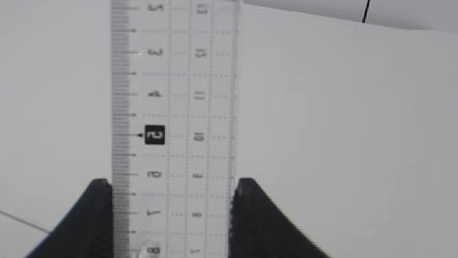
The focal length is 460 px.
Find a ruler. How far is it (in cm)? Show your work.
Position in the image: (174, 77)
Opposite edges: (112, 114), (235, 114)
Span in the image = 235 - 112 = 123 px
Real span ≈ 3.0 cm
Depth = focal length × real span / span in the image = 460 × 3.0 / 123 = 11.2 cm
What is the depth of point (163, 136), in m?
0.11
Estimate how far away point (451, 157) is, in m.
0.41
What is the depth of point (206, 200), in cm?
11.5
